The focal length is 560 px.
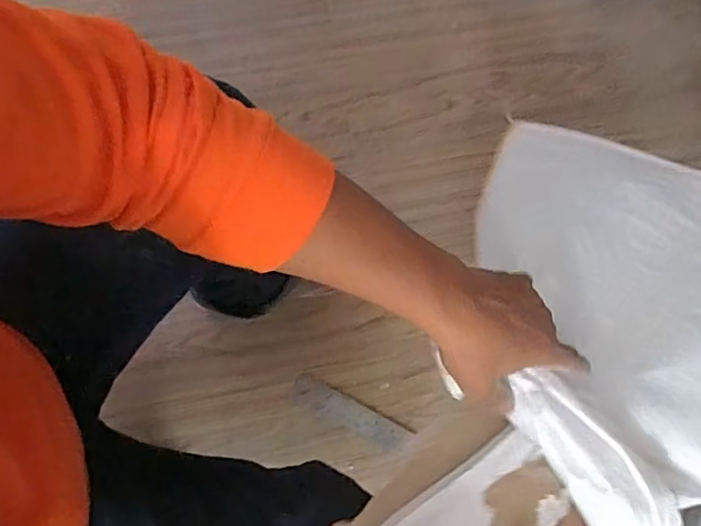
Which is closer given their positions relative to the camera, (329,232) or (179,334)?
(329,232)

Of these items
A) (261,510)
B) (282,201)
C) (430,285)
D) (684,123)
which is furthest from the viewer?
(684,123)

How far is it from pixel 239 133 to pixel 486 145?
0.64m

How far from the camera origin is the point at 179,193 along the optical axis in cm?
31.2

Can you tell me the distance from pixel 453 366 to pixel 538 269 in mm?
195

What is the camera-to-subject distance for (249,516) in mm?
522

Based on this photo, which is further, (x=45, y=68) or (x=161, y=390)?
(x=161, y=390)

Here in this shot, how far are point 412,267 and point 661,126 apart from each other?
72.1cm

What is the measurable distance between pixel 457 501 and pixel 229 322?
17.97 inches

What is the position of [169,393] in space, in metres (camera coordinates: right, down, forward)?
(-0.256, 0.185, 0.802)

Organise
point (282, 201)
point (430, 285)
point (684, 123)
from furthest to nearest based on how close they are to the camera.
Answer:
1. point (684, 123)
2. point (430, 285)
3. point (282, 201)

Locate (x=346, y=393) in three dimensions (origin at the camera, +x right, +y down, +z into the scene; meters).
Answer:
(-0.005, 0.188, 0.810)

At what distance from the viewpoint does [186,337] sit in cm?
81.1

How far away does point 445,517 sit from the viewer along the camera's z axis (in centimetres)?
45.9

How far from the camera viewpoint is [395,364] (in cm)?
81.5

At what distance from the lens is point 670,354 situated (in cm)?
50.1

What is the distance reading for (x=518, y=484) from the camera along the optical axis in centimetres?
47.1

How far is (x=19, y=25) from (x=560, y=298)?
0.48 m

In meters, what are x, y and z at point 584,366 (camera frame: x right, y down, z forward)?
(0.195, 0.086, 0.463)

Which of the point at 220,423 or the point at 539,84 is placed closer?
the point at 220,423

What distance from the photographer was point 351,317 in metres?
0.83

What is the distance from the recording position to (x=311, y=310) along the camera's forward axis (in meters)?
0.83

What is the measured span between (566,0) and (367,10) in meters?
0.34
